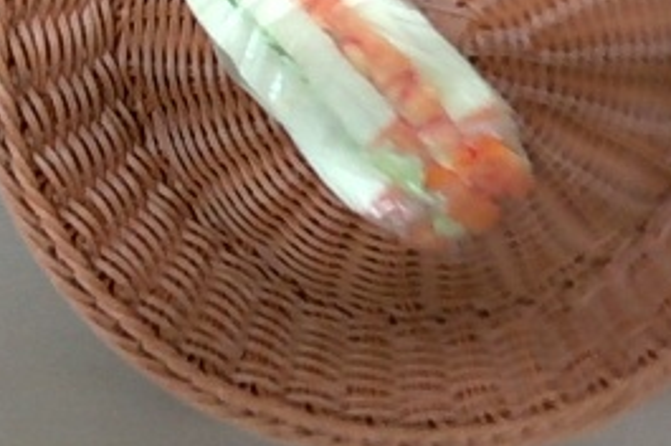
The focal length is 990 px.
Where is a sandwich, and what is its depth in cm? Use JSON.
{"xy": [348, 77], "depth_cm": 26.2}
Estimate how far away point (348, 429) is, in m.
0.351
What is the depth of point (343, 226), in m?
0.369
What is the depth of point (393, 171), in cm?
24.9
